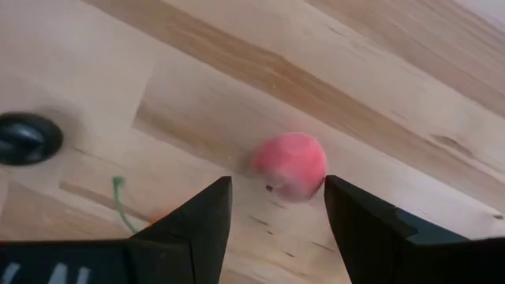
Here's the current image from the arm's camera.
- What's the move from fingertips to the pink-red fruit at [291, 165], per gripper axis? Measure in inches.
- 0.2 inches right / 0.1 inches up / 0.6 inches forward
